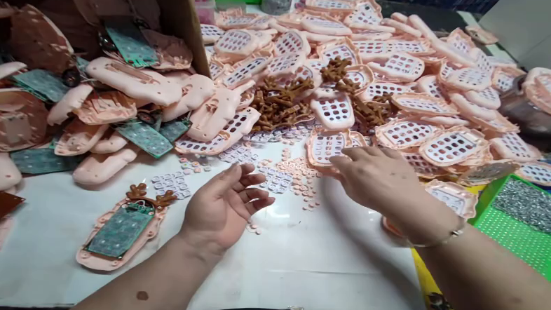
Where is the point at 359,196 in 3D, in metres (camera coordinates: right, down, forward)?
(0.108, 0.072, 0.286)

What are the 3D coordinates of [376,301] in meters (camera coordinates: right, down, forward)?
(0.127, 0.242, 0.248)

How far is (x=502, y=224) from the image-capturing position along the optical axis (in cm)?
32.9

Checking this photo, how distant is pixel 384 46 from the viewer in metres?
0.456

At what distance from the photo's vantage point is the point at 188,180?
317 mm

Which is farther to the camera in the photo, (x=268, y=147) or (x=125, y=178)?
(x=268, y=147)

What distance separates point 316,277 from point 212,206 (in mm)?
186

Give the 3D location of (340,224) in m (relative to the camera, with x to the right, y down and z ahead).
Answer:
(0.094, 0.133, 0.309)

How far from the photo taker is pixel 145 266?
18.6 cm

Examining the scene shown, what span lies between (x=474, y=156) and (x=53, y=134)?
62.6cm

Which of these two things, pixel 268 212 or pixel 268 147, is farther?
pixel 268 147

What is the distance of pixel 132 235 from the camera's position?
24.1 cm

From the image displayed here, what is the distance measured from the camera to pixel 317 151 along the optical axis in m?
0.376

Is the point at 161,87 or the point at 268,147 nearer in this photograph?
the point at 161,87

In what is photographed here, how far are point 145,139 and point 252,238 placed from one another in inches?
9.27

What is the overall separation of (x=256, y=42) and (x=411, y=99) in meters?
0.299

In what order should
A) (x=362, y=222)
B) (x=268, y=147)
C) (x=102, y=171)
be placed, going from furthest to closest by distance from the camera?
1. (x=268, y=147)
2. (x=362, y=222)
3. (x=102, y=171)

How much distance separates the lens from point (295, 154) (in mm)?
378

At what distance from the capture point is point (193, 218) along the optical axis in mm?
194

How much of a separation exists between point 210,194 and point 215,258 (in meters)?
0.088

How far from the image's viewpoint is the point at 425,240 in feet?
0.722

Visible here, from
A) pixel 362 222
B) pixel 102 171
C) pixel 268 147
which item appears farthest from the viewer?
pixel 268 147

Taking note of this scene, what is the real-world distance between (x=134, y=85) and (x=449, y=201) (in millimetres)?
465
